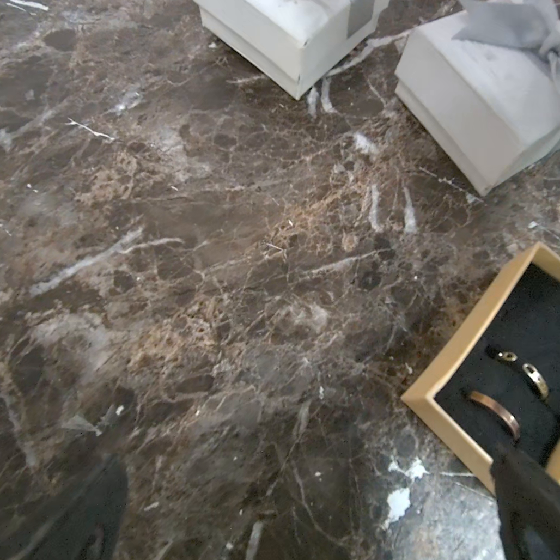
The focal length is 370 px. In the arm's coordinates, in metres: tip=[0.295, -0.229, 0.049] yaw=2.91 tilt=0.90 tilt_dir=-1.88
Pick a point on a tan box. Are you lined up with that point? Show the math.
Tan box: pixel (419, 395)
Where the gripper would land, going straight down: (297, 462)
Offset right in the picture ≈ 0.041 m
Offset up in the picture ≈ 0.020 m
Picture right, in the arm's axes = (cos(yaw), sin(yaw)) = (cos(2.91), sin(2.91)) = (-0.973, 0.230)
Picture up, in the arm's axes = (-sin(yaw), cos(yaw)) = (-0.230, -0.973)
Move = offset right × picture right + offset up × picture up = 0.041 × (-0.973, 0.230) + 0.020 × (-0.230, -0.973) = (-0.044, -0.010) m
Target = tip + move = (0.295, -0.229) + (-0.044, -0.010) = (0.251, -0.239) m
Length of the move = √((-0.044)² + (-0.010)²) = 0.045 m
Lined up (within 0.02 m)? 0.045 ≥ 0.02, so no
